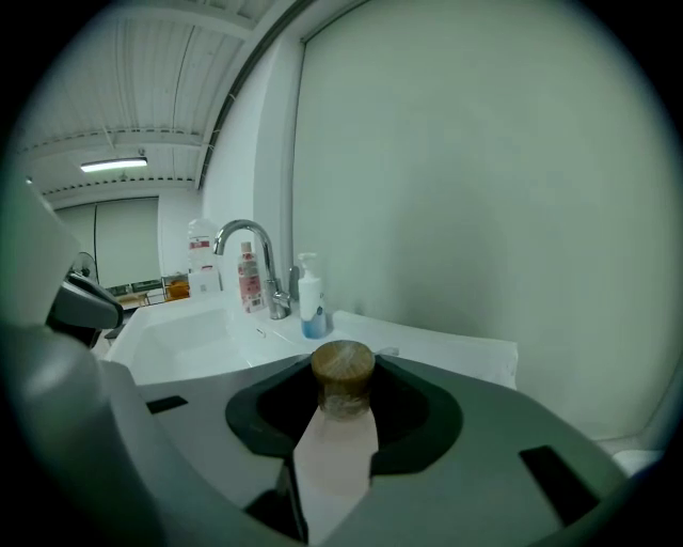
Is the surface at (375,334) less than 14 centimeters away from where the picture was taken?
no

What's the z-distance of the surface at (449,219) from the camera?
I'd estimate 32.4 centimeters.

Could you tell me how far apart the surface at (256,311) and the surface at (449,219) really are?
It comes to 58.2 centimeters.

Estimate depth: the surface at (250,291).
Roughly 44.4 centimeters from the viewpoint.

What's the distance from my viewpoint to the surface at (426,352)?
I'd say 21.9 centimeters.

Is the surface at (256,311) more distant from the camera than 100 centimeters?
no

